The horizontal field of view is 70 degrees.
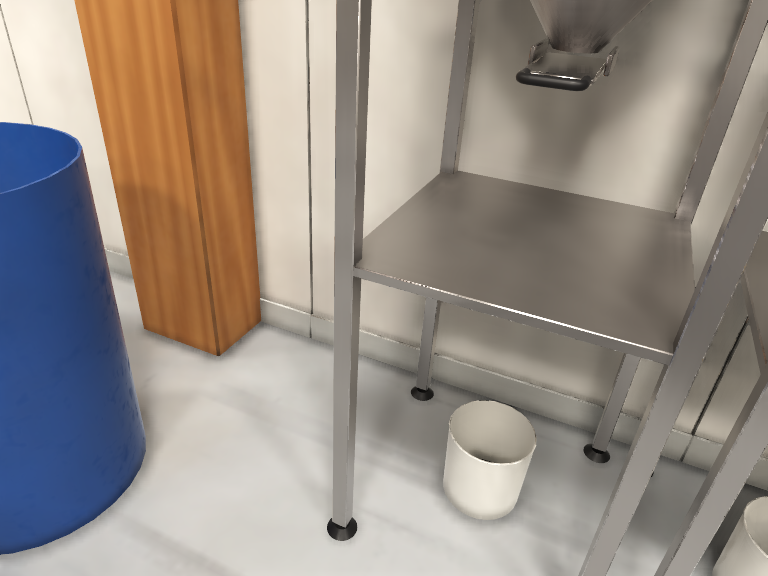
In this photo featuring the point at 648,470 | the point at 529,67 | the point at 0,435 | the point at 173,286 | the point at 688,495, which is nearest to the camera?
the point at 529,67

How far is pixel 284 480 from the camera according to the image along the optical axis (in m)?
1.37

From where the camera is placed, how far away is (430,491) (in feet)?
4.48

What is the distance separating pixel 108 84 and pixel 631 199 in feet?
4.34

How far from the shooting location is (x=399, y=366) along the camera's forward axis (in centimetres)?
175.6

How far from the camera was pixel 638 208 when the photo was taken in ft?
3.82

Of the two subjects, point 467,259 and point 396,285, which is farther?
point 467,259

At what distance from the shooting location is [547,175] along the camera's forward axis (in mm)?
1297

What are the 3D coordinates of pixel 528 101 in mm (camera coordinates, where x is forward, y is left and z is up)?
(1240, -325, 420)

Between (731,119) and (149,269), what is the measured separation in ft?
5.12

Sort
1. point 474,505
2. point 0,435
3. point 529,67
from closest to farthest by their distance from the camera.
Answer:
point 529,67 → point 0,435 → point 474,505

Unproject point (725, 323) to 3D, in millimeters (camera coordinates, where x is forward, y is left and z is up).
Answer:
(1282, -795, -83)

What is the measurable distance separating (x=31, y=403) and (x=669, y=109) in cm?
137.8

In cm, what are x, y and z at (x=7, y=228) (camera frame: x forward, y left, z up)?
(88.2, 60.3, 9.5)

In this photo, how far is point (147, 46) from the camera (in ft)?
4.31

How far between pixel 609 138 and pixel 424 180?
17.87 inches

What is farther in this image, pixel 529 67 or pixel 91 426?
pixel 91 426

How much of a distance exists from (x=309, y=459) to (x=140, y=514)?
40.8 centimetres

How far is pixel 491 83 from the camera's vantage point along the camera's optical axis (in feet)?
4.12

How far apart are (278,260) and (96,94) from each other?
678 millimetres

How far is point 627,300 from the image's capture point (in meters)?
0.84

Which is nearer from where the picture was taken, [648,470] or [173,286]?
[648,470]

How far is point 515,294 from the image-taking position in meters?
0.84
